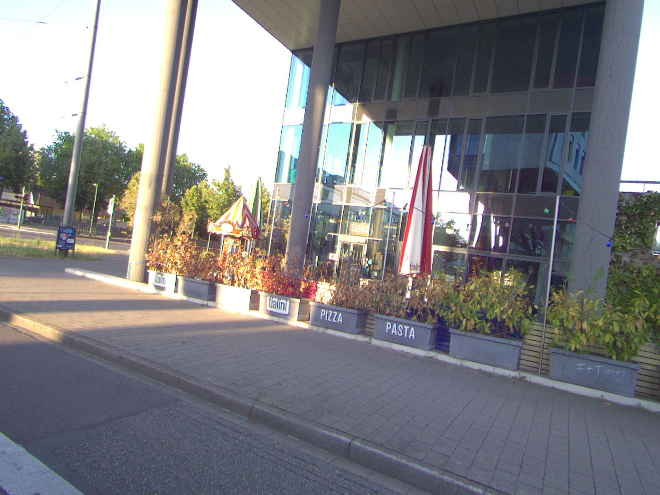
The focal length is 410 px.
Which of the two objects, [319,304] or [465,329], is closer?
[465,329]

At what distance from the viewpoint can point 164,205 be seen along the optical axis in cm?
1197

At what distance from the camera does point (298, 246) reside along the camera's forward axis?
39.0 ft

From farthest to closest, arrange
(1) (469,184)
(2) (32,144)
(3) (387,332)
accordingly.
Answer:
(2) (32,144) > (1) (469,184) > (3) (387,332)

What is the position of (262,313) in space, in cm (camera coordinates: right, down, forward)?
(-136, 128, 815)

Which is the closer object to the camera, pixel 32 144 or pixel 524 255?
pixel 524 255

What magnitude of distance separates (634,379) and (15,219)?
51.5 m

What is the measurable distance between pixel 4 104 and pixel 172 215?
205ft

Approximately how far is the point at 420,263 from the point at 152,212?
7556 mm

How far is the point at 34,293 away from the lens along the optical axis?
7967mm

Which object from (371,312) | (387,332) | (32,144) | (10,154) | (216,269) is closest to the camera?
(387,332)

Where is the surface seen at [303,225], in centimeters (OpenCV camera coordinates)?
(-76, -62, 1193)

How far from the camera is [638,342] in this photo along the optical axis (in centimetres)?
505

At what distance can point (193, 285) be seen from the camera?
9.13 m

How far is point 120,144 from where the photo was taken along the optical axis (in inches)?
2764

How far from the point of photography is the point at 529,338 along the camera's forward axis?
6.12 m

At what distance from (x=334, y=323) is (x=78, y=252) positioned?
60.5 ft

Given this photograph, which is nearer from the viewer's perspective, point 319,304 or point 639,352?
point 639,352

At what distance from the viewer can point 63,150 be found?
203 feet

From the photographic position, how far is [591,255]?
23.7 feet

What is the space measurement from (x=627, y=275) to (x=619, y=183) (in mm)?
11526

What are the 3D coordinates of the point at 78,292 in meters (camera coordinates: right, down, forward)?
(-5.36, 0.92, 8.73)

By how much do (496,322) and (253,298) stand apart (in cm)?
466
